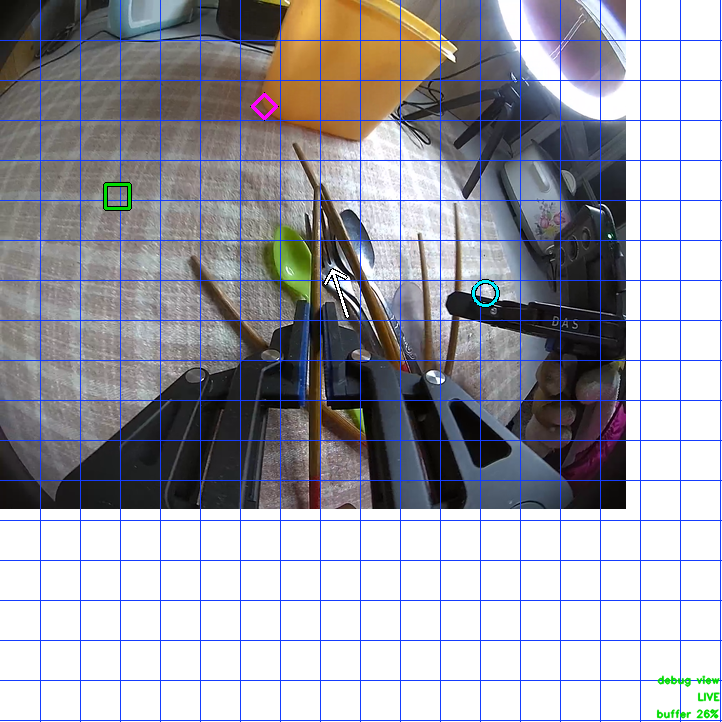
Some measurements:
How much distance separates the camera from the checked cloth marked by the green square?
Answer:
120 mm
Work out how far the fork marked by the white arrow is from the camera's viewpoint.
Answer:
160 mm
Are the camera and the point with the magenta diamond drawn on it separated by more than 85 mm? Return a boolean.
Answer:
True
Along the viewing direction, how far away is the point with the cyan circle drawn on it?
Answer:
239 mm
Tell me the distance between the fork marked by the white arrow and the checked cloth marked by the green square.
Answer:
158 mm
